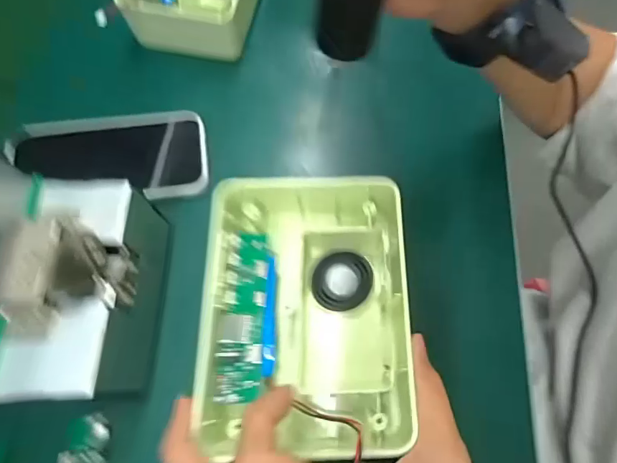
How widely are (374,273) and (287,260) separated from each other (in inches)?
2.30

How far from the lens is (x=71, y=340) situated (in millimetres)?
247

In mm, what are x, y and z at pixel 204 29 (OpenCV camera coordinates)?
(-89, -181, 380)

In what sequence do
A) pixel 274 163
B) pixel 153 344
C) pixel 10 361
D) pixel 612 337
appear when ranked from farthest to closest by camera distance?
pixel 274 163 > pixel 153 344 > pixel 612 337 > pixel 10 361

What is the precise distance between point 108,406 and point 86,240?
128mm

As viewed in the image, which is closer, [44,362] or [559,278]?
[44,362]

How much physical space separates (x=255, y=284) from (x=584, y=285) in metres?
0.252

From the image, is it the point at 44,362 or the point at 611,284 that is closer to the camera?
the point at 44,362

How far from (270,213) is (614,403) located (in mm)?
261

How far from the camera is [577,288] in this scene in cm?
31.4

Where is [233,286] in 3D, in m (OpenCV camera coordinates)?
(-0.040, 0.030, 0.245)

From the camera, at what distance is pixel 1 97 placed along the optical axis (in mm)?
448

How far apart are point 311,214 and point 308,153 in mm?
121

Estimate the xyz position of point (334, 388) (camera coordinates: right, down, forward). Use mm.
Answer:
(18, 93, 254)

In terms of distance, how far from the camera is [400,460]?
186 millimetres

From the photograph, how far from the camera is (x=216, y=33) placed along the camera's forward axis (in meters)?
0.384

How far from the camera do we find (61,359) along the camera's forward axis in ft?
0.799

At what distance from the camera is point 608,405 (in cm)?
26.7

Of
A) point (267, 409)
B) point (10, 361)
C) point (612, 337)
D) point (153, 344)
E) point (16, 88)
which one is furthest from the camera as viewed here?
point (16, 88)

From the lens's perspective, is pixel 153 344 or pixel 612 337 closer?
pixel 612 337

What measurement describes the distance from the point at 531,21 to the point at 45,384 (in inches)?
12.22

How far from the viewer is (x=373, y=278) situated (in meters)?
0.264

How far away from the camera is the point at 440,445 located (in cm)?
19.7
